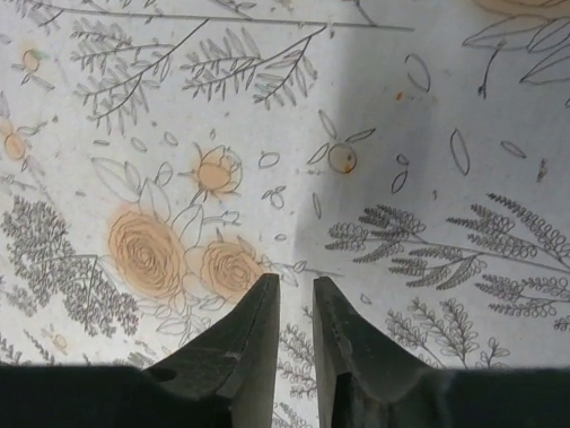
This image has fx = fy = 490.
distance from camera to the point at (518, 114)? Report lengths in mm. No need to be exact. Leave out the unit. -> 125
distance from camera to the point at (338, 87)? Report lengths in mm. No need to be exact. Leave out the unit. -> 144
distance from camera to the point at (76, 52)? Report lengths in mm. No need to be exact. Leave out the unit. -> 183
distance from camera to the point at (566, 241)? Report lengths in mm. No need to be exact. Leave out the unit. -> 130
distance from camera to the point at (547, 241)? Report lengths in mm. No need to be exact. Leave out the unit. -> 132
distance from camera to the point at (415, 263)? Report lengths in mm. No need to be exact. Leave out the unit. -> 152
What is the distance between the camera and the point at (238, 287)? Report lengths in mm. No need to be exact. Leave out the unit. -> 187
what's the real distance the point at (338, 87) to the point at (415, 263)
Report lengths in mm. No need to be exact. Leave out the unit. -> 59
